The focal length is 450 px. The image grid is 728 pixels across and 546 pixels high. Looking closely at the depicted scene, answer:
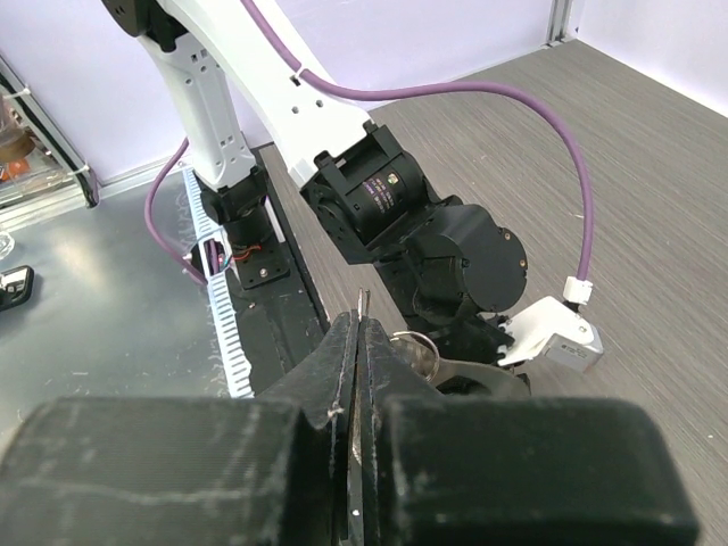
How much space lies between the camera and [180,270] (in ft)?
2.17

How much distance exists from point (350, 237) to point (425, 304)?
7.3cm

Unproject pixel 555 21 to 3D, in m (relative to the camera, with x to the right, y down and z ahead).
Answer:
(0.408, -0.541, 0.947)

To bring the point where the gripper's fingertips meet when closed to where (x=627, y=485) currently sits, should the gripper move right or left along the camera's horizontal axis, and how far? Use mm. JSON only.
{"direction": "right", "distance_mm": 21}

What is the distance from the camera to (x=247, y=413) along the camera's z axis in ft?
0.11

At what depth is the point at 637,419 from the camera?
34 mm

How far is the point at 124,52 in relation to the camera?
0.71 m

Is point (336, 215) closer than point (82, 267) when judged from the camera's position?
Yes

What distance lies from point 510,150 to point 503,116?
3.94 inches

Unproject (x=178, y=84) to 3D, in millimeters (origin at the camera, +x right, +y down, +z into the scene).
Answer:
(-179, -179, 420)

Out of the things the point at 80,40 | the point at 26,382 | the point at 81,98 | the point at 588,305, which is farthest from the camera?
the point at 81,98

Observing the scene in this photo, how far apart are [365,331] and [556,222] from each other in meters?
0.56

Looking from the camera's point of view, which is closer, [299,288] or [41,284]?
[299,288]

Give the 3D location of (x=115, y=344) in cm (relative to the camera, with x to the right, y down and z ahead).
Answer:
(-33.4, 9.5, 58.9)

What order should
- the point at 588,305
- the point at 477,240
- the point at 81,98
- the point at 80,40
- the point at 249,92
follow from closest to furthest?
the point at 477,240
the point at 249,92
the point at 588,305
the point at 80,40
the point at 81,98

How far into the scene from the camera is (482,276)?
28.0 cm

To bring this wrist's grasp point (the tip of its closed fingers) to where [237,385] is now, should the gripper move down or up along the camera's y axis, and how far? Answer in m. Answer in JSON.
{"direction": "down", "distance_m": 0.114}

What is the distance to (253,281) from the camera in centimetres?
61.6

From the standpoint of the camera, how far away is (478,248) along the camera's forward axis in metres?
0.28

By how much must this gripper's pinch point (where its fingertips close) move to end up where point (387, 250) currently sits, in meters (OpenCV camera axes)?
(0.018, -0.034, 0.168)

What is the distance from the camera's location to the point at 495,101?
821 mm

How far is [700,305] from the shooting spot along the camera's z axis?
501 mm

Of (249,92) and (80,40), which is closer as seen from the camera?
(249,92)

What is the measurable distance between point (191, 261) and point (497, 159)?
503mm

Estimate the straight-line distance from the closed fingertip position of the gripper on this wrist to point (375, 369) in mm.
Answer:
54

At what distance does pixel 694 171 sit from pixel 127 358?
823mm

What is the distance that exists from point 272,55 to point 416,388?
28.7 cm
